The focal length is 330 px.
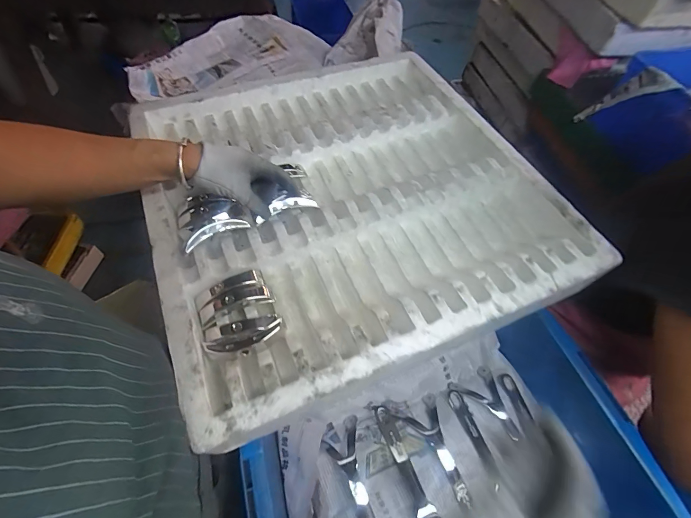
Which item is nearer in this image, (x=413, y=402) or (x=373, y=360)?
(x=373, y=360)

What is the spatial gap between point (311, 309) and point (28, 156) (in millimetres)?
324

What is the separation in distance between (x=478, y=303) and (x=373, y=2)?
0.835 m

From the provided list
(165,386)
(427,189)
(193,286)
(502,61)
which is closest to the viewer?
(165,386)

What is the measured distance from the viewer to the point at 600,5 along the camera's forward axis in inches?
38.38

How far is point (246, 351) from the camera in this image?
358 millimetres

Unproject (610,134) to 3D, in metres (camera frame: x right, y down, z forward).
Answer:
(0.792, -0.372, 1.004)

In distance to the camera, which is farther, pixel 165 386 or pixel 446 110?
pixel 446 110

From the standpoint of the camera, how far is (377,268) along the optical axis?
1.435 ft

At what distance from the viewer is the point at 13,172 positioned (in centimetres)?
31.4

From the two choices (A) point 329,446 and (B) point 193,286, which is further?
(A) point 329,446

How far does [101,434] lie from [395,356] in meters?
0.253

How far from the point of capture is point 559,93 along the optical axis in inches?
48.49

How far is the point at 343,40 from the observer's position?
0.837 metres

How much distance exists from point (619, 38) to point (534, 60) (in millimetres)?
308

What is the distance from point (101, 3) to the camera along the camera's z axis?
5.688 ft

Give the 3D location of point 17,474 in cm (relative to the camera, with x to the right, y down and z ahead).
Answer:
(-15.1, 9.9, 14.7)

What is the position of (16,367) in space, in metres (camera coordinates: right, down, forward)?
(-0.185, 0.061, 0.182)

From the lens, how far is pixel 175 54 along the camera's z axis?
726 millimetres

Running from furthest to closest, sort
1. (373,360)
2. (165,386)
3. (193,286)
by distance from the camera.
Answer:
(193,286) → (373,360) → (165,386)

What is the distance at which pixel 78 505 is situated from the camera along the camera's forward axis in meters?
0.166

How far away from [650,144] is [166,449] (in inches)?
51.94

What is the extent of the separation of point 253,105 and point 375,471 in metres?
0.660
